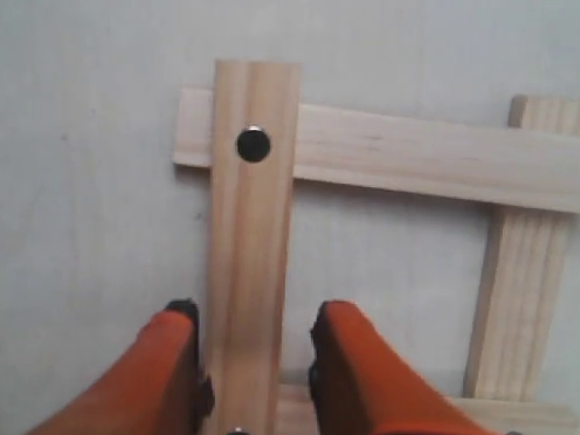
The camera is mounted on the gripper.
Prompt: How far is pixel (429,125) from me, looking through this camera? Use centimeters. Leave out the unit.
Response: 13.2

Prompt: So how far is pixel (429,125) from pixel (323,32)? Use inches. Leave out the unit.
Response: 1.3

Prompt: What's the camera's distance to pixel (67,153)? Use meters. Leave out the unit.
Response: 0.131

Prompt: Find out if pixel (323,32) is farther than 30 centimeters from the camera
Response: no

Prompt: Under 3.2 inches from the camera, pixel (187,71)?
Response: no

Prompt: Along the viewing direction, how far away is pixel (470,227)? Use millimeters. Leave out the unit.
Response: 153

